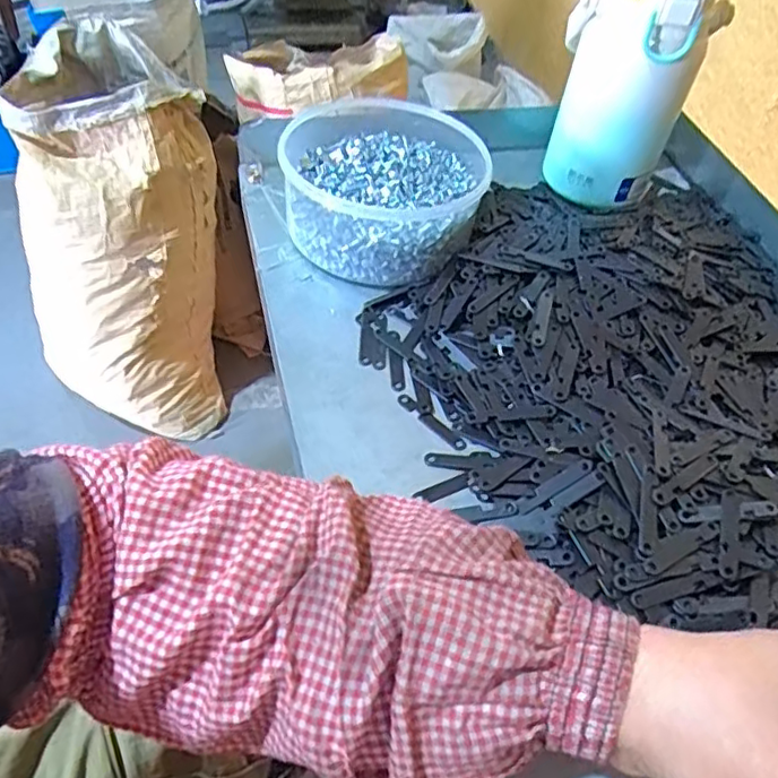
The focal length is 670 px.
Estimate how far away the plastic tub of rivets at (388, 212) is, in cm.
51.4
